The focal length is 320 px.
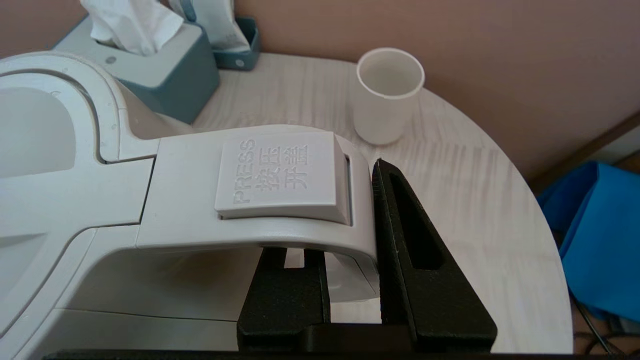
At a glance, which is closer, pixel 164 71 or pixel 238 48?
pixel 164 71

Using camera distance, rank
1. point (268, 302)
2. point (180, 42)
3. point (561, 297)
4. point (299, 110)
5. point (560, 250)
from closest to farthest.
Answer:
point (268, 302), point (561, 297), point (180, 42), point (299, 110), point (560, 250)

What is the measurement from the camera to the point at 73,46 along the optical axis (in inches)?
15.74

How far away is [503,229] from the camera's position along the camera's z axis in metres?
0.369

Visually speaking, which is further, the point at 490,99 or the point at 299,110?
the point at 490,99

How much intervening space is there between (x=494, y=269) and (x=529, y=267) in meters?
0.039

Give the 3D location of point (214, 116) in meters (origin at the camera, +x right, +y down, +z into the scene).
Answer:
(-0.152, -0.092, 0.460)

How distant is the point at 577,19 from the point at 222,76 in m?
0.491

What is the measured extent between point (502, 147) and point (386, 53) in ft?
1.405

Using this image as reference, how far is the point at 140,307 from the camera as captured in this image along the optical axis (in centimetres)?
9.7

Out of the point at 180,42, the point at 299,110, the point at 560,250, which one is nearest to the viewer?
the point at 180,42

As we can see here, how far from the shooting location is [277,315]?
6.9cm

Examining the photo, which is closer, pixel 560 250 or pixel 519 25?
pixel 519 25

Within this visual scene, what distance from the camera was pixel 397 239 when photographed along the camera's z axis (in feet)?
0.275

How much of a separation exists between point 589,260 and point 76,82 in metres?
0.707

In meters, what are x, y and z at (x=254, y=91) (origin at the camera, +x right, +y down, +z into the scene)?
(-0.099, -0.132, 0.478)

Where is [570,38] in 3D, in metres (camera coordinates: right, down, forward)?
(0.339, -0.194, 0.433)

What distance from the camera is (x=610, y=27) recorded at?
1.355ft

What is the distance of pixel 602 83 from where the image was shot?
0.490m

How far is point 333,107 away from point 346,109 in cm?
1.9

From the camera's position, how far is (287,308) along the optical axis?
0.070 meters

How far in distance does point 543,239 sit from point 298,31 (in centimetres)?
42.7

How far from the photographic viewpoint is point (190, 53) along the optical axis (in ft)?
1.301
